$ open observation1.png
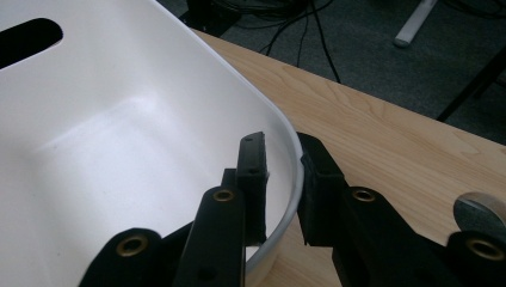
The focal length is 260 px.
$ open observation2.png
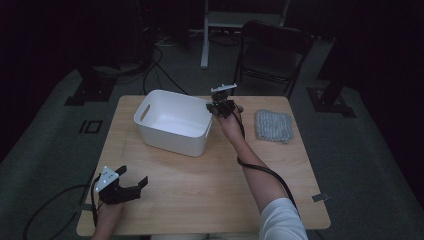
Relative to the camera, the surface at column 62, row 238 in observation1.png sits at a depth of 211 mm.
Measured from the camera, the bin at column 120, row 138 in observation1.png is 260 mm away.
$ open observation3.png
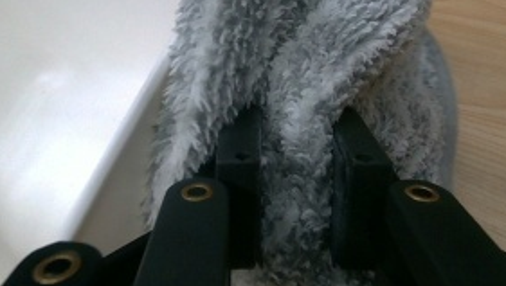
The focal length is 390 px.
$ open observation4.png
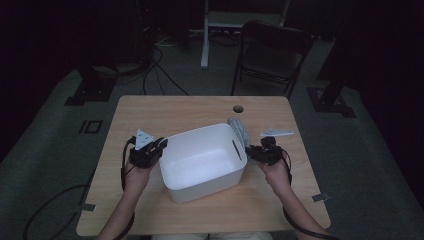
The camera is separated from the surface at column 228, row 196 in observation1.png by 72 mm.
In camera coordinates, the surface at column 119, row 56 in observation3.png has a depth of 289 mm.
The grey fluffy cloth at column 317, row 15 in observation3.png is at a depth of 97 mm.
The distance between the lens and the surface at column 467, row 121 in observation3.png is 212 mm.
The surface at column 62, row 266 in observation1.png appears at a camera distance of 199 mm.
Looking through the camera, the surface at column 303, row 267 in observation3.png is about 89 mm away.
